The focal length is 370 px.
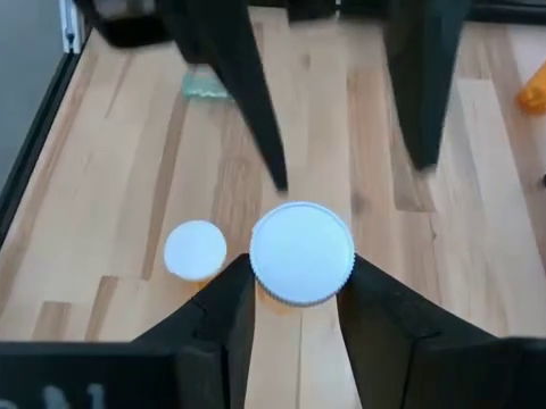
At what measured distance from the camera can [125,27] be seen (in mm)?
156

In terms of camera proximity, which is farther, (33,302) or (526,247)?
(526,247)

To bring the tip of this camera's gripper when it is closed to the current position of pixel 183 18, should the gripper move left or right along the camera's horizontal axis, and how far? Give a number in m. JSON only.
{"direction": "left", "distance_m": 0.037}

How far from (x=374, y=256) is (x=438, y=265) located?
0.191 feet

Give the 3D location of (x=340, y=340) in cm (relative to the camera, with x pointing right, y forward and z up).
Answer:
(5.6, 30.4, -11.3)

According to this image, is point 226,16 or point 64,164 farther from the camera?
point 64,164

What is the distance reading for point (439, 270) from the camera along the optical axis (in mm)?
336

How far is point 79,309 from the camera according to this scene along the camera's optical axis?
0.303 m

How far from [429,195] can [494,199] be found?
0.215 feet

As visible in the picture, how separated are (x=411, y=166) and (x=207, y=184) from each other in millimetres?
211

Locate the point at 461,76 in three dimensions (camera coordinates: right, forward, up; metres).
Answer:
(0.226, 0.448, 0.154)

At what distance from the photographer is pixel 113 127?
1.279 ft

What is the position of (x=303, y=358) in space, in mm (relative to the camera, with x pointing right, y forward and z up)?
(24, 297, -125)

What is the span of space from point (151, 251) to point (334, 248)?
0.271 m

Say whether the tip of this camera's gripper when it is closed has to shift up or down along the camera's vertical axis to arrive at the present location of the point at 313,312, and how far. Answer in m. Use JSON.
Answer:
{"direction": "down", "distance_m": 0.074}

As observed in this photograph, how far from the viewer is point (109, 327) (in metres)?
0.298

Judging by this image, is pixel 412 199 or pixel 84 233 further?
pixel 412 199

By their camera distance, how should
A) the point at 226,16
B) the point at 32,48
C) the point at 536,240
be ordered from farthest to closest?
1. the point at 32,48
2. the point at 536,240
3. the point at 226,16

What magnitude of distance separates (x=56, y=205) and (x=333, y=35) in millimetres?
381

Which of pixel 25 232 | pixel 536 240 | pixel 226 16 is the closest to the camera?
pixel 226 16

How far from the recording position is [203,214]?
34.9 centimetres

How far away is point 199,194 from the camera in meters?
0.358

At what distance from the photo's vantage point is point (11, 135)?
1357 mm

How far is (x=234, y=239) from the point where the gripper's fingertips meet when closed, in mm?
234

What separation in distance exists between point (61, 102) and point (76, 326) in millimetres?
252

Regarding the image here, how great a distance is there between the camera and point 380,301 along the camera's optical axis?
7.5 centimetres

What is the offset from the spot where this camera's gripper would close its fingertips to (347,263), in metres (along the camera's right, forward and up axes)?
(0.012, -0.018, 0.005)
